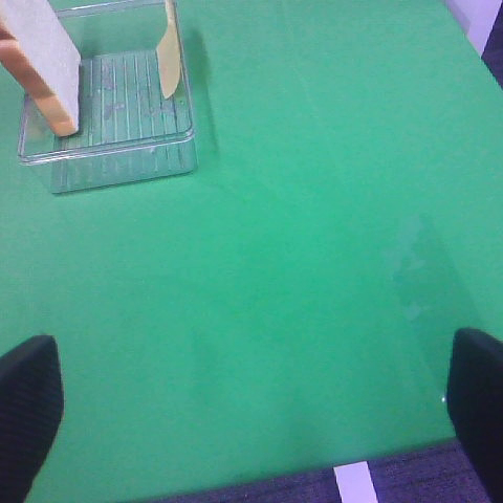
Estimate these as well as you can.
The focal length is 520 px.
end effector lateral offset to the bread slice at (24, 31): 16.3 cm to the left
